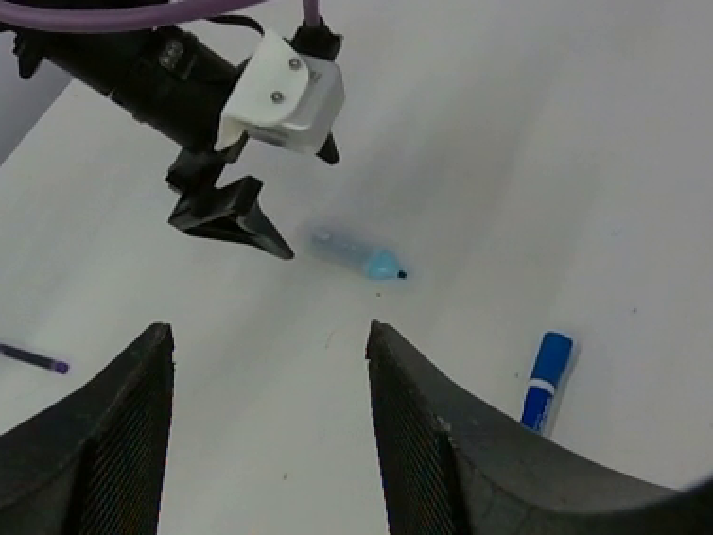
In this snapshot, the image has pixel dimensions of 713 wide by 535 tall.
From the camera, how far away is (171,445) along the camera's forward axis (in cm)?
50.2

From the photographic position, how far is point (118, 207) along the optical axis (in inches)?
26.84

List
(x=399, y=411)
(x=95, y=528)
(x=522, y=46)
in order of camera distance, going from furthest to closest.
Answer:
(x=522, y=46) > (x=399, y=411) > (x=95, y=528)

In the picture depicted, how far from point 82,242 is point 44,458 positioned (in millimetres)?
633

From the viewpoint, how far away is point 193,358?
541 millimetres

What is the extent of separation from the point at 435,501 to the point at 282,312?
17.77 inches

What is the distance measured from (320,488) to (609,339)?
0.189m

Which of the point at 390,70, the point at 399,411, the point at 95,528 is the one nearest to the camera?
the point at 95,528

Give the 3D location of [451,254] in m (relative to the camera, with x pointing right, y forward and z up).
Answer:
(0.063, 0.513, 0.009)

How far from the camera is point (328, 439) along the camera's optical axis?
0.463 metres

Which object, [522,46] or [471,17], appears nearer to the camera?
[522,46]

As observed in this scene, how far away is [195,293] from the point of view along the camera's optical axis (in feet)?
1.898

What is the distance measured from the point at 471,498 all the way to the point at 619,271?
0.413 metres

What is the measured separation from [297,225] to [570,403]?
0.825ft

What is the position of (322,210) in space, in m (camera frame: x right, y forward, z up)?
(-0.027, 0.581, 0.045)

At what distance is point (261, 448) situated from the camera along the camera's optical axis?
47.6 cm

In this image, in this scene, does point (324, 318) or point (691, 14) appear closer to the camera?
point (324, 318)

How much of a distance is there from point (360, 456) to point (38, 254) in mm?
409

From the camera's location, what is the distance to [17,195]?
76.2 cm

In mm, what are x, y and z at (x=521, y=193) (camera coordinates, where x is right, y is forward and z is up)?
(112, 523, 51)

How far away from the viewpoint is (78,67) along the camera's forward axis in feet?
1.242

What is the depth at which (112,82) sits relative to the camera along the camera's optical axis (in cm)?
38.5

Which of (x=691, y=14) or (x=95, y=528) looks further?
(x=691, y=14)
